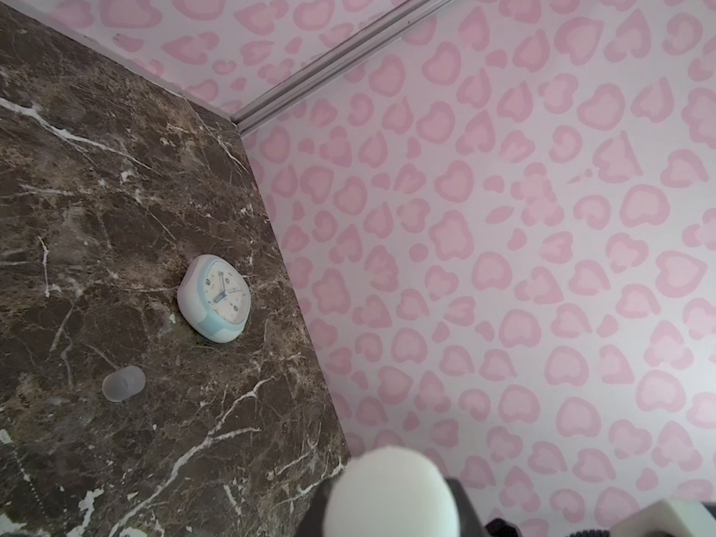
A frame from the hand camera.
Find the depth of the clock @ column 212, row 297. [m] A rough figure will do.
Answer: Around 0.48 metres
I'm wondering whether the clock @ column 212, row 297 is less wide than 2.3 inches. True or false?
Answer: False
